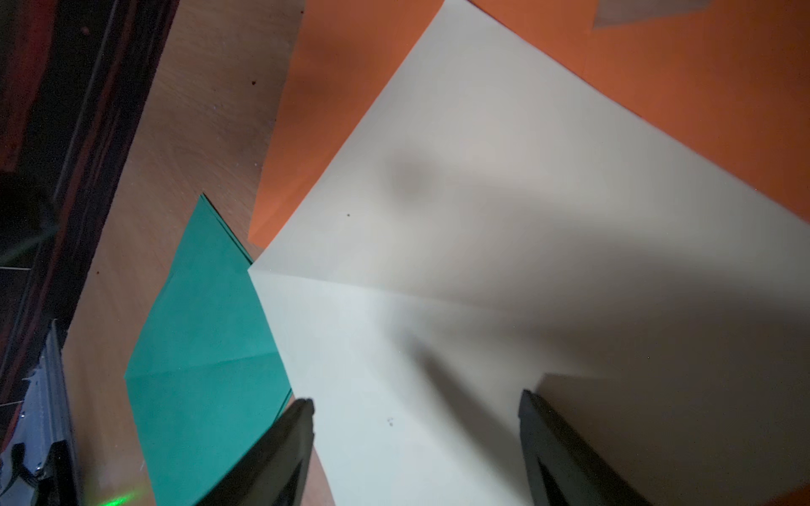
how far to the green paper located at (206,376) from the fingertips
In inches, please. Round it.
It's 7 in.
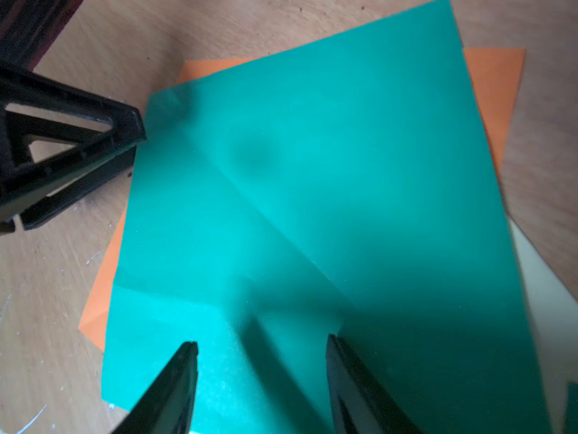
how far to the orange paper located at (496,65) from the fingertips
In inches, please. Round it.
It's 6 in.
